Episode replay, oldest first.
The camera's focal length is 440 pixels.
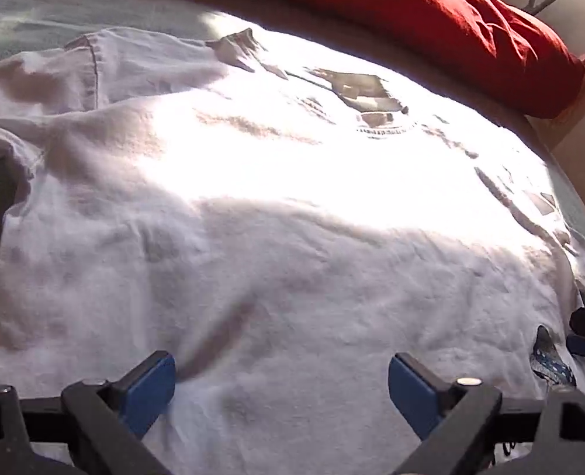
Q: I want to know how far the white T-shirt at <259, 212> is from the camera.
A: About 22.6 centimetres
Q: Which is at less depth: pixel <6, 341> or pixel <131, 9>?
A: Pixel <6, 341>
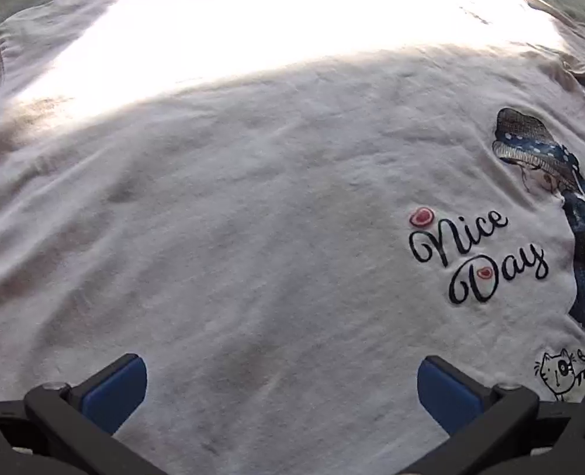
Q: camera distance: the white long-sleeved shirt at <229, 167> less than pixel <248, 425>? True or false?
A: False
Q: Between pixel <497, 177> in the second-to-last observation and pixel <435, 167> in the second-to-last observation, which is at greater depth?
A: Pixel <497, 177> in the second-to-last observation
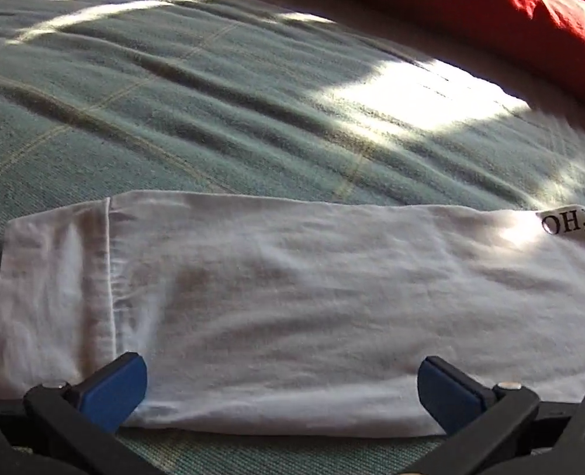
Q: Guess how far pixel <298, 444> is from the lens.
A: About 14.3 centimetres
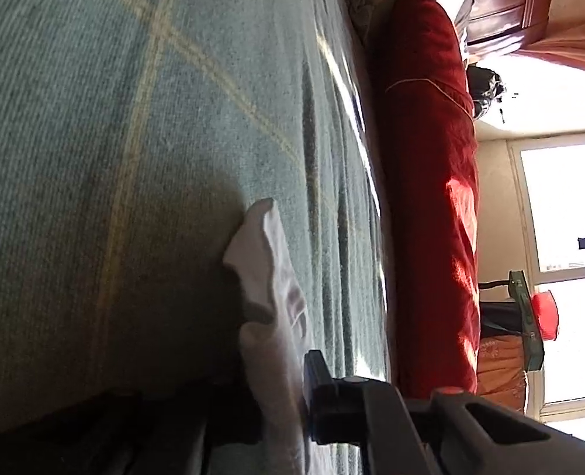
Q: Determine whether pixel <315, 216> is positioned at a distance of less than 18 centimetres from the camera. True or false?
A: False
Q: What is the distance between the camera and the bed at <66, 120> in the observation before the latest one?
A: About 23.6 centimetres
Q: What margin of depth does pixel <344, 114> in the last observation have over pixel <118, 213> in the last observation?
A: About 29.5 centimetres
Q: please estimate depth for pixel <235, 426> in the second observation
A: About 15.5 centimetres
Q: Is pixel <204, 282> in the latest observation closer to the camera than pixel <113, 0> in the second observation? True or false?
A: True
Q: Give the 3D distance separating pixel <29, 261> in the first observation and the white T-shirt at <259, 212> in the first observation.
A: About 11.8 centimetres
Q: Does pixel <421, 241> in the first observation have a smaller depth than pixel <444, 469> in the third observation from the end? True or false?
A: False
